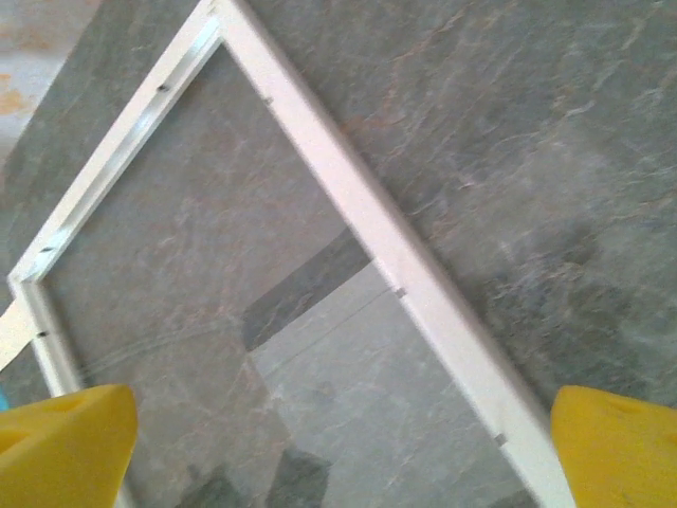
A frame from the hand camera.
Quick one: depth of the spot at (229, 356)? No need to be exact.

Maybe 30 cm.

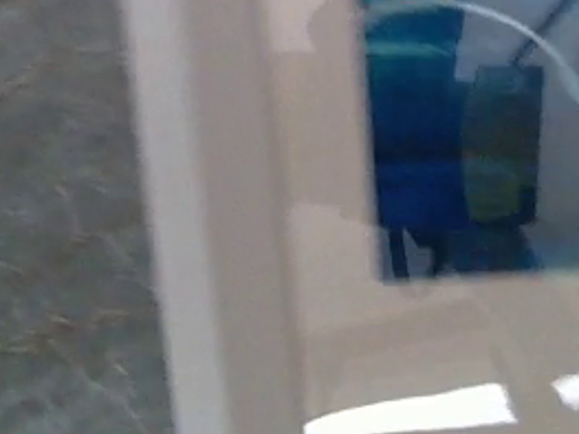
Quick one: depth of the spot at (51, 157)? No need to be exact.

Maybe 20 cm.

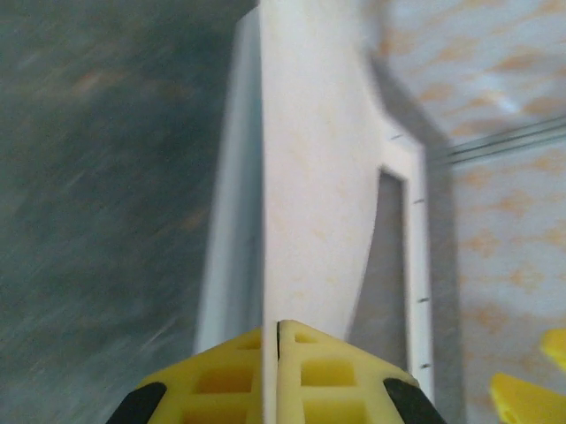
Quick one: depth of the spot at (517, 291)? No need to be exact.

Maybe 61 cm.

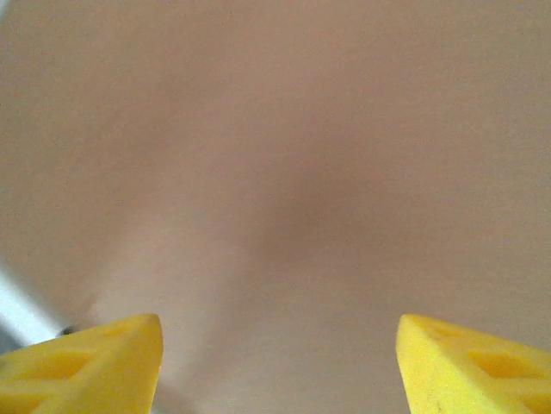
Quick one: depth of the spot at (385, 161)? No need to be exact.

Maybe 13 cm.

